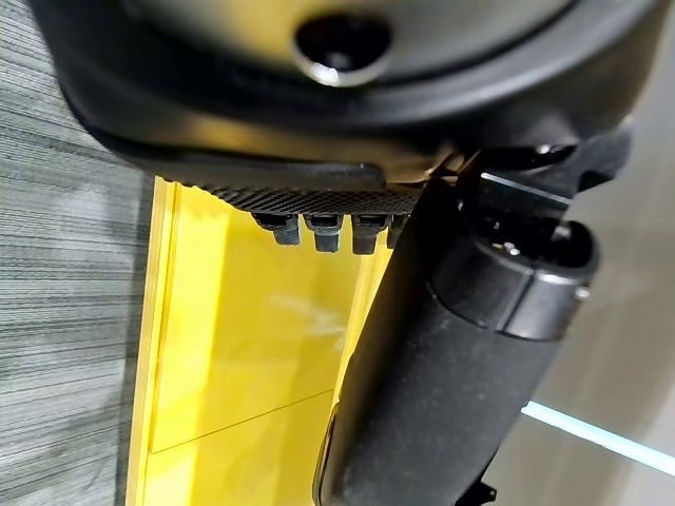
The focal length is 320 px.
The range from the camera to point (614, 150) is 54 mm.
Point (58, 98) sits 470 mm from the camera.
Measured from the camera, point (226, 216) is 506 mm away.
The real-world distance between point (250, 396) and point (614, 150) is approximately 689 mm.
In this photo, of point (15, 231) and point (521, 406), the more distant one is point (15, 231).
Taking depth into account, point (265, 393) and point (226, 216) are 374 mm apart.
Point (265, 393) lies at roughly 658 mm from the camera.
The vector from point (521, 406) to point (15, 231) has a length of 678 mm.
